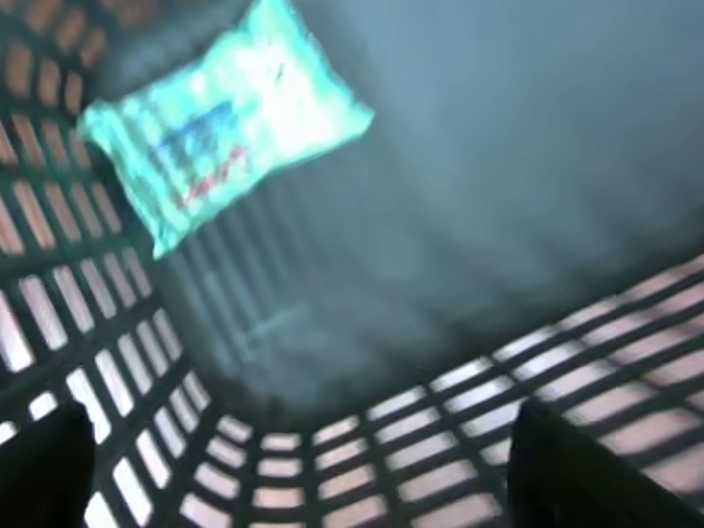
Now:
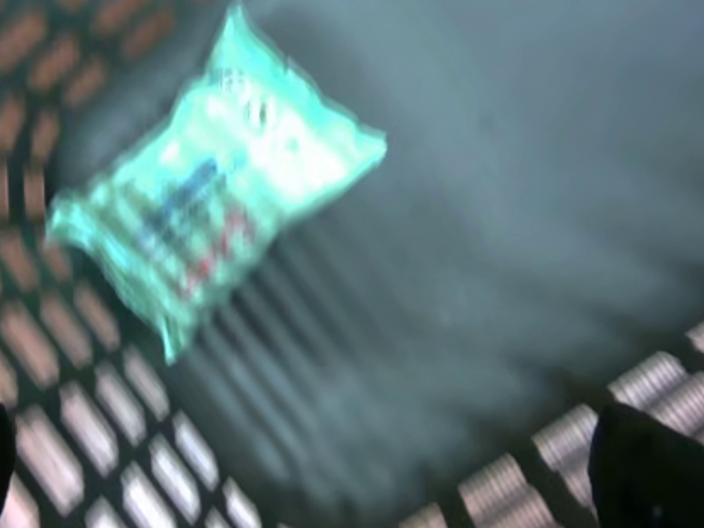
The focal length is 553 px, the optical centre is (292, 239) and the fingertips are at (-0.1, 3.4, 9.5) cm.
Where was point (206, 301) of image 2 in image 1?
[198, 214]
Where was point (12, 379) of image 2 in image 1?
[21, 238]
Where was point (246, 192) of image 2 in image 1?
[251, 134]
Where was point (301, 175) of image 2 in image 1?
[298, 130]
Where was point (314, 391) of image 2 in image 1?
[268, 307]
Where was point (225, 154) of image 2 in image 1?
[241, 99]
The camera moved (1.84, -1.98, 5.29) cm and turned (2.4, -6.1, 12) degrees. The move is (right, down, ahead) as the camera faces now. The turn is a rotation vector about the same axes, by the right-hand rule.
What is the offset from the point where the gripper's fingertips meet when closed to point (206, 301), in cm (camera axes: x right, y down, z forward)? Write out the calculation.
Same point in image 1: (198, 214)
Lens distortion: small
With the camera's turn undone = (198, 214) rotated by (-2.4, 6.1, -12) degrees = (257, 251)
Shift in x = 257 - 206 = 51 px
Pixels from centre = 257 - 292 = -35 px
Depth = (focal length * move right - pixels from centre * move ahead) / shift = (553 * 1.84 - (-35) * 5.29) / 51 = (1017.52 - (-185.15)) / 51 = 1202.67 / 51 = 23.6 cm
Right of the camera = (x - centre x) * depth / focal length = (206 - 292) * 23.6 / 553 = -3.7 cm
Down from the camera = (y - centre y) * depth / focal length = (301 - 239) * 23.6 / 553 = 2.6 cm
From the fingertips = (right, down, depth) - fingertips = (-3.7, 2.6, 23.6) - (-0.1, 3.4, 9.5) = (-3.6, -0.8, 14.1) cm
Between the fingers? no
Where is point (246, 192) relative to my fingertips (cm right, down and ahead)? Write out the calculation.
Same point in image 1: (251, 134)
Lens distortion: small
With the camera's turn undone = (251, 134) rotated by (-2.4, 6.1, -12) degrees = (291, 163)
Shift in x = 291 - 246 = 45 px
Pixels from centre = 291 - 292 = -1 px
Depth = (focal length * move right - pixels from centre * move ahead) / shift = (553 * 1.84 - (-1) * 5.29) / 45 = (1017.52 - (-5.29)) / 45 = 1022.81 / 45 = 22.7 cm
Right of the camera = (x - centre x) * depth / focal length = (246 - 292) * 22.7 / 553 = -1.9 cm
Down from the camera = (y - centre y) * depth / focal length = (192 - 239) * 22.7 / 553 = -1.9 cm
From the fingertips = (right, down, depth) - fingertips = (-1.9, -1.9, 22.7) - (-0.1, 3.4, 9.5) = (-1.8, -5.3, 13.2) cm
Between the fingers? no
